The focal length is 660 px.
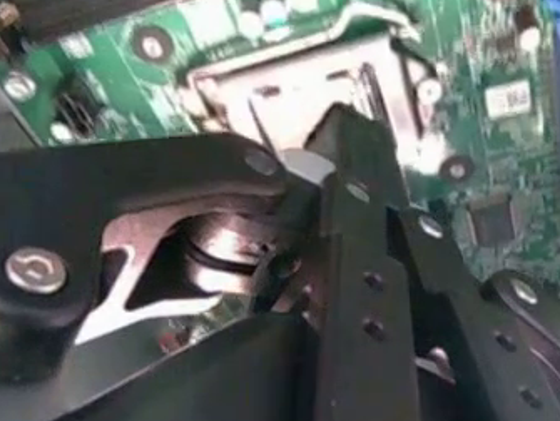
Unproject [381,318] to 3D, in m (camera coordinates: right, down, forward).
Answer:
(0.013, 0.014, 0.086)

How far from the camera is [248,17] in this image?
0.602 feet

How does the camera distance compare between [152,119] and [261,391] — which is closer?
[261,391]

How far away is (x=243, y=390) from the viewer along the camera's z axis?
7.5 centimetres

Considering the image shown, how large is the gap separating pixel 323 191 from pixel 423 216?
2.2 cm

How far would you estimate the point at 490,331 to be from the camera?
93 millimetres

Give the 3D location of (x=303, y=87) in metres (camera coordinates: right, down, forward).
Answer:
(0.007, -0.037, 0.195)

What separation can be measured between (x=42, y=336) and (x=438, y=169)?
176 millimetres

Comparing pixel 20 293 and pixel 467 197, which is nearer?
pixel 20 293

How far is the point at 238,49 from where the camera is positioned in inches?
7.59

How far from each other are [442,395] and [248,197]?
0.043 m

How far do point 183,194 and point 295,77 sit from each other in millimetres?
102

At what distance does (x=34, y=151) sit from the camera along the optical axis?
9.0 cm

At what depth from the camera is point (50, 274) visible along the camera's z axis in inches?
2.95

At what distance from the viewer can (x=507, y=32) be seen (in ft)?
0.614

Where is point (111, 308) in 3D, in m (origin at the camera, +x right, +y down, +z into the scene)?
(-0.025, 0.015, 0.100)

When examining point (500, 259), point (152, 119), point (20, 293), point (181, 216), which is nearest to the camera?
point (20, 293)

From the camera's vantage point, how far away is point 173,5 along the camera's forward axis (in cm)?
18.0

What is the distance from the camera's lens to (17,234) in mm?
78

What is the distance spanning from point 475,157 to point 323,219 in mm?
130

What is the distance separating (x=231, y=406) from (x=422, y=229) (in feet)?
0.201

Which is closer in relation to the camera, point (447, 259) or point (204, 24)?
point (447, 259)

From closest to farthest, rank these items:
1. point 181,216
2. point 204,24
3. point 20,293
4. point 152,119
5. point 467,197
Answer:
point 20,293 → point 181,216 → point 204,24 → point 152,119 → point 467,197
